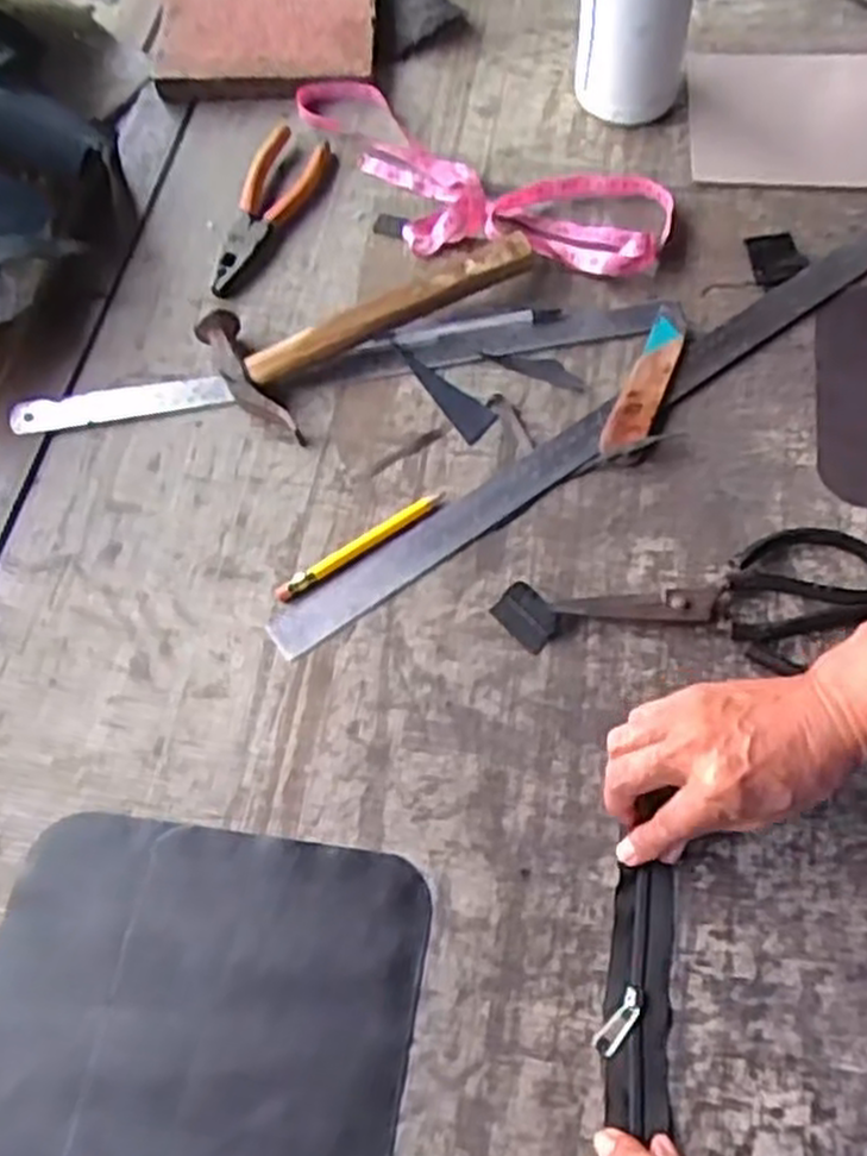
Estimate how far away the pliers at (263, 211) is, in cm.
71.7
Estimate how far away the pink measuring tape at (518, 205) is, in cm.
71.9
